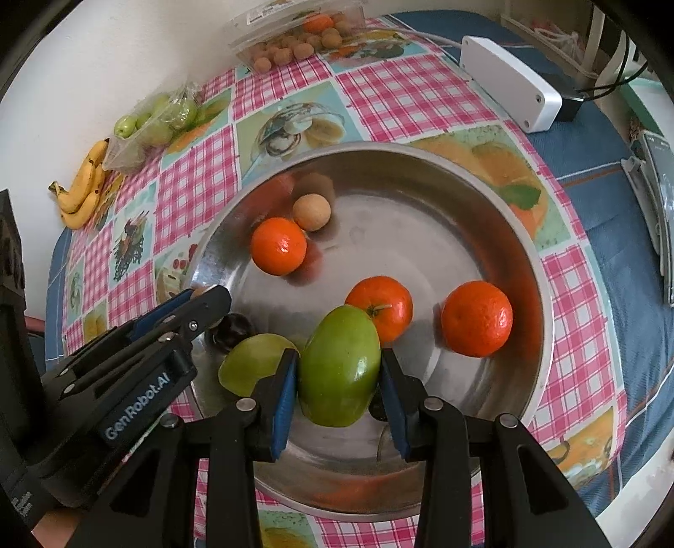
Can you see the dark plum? Yes.
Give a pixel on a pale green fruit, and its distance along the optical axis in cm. [253, 365], 13.7 cm
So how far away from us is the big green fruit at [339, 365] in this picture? Roughly 10.2 cm.
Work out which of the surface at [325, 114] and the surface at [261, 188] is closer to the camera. The surface at [261, 188].
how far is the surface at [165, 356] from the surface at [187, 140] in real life Best guess: 31.1 cm.
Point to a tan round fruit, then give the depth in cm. [312, 212], 16.0 cm
